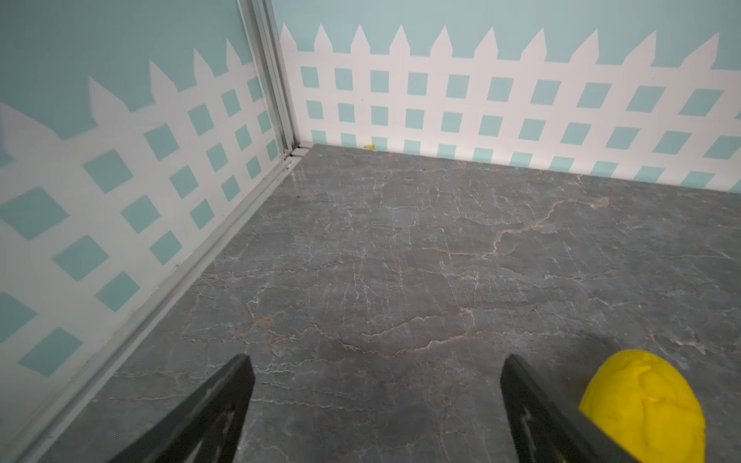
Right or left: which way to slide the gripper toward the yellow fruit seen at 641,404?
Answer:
Right.
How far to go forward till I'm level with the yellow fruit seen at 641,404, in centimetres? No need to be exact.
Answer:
2 centimetres.
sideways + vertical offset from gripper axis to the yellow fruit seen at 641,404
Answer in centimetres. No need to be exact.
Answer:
15 centimetres right; 6 centimetres down.
